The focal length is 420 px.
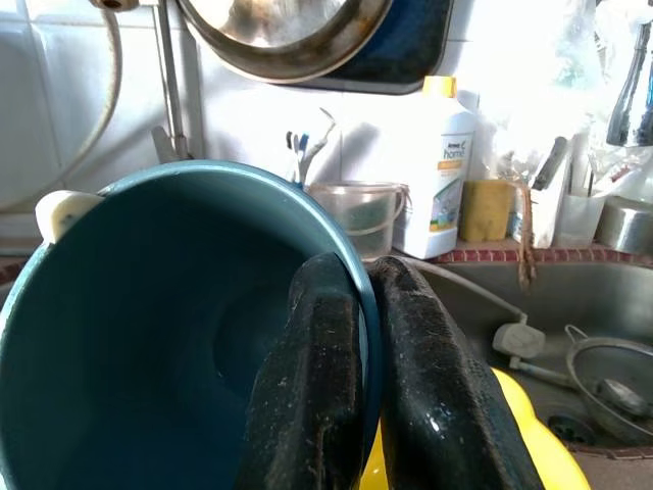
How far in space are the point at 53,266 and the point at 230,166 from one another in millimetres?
38

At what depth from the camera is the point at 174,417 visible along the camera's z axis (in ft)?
0.35

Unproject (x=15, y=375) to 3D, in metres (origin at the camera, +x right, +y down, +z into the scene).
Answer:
(-0.056, 0.024, 0.072)

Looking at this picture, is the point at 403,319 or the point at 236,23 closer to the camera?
the point at 403,319

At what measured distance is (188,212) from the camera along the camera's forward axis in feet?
0.30

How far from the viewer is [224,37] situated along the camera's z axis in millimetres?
455

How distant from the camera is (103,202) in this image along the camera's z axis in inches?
2.91

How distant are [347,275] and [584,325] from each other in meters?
0.67

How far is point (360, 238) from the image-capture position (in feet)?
1.63

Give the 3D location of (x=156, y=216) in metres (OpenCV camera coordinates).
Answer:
(-0.037, -0.005, 0.087)

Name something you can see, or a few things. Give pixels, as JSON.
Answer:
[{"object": "blue pot", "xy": [153, 338]}]

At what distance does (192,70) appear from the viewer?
51.1cm

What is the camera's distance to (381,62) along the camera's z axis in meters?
0.50

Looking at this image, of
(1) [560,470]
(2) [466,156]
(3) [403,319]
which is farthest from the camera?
(2) [466,156]

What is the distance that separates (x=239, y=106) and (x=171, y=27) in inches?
4.60

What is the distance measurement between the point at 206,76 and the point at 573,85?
44.6 cm

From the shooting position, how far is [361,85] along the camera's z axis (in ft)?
1.72

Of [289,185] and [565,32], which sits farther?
[565,32]
